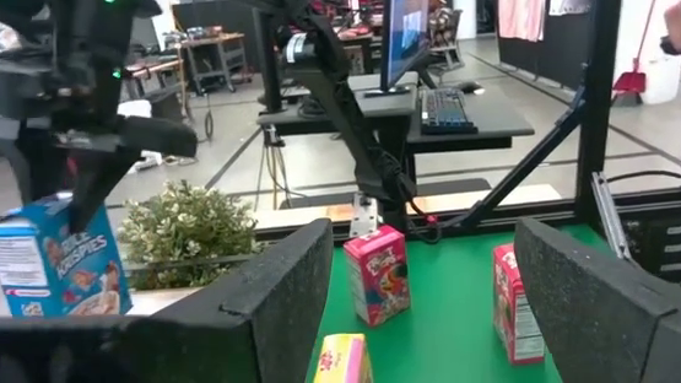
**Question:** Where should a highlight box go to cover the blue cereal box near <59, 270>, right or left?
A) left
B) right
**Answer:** A

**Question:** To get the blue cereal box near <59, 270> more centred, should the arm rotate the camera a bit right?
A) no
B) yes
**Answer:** A

